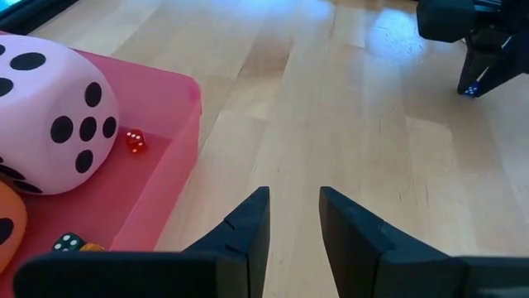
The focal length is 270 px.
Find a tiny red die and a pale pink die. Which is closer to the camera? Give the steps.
Tiny red die: pixel (135, 141), depth ≈ 21.8 cm
Pale pink die: pixel (45, 124), depth ≈ 14.3 cm
Comparison: 14.3 < 21.8
Answer: pale pink die
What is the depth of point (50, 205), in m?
0.188
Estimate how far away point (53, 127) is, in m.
0.146
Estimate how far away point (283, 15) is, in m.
0.432
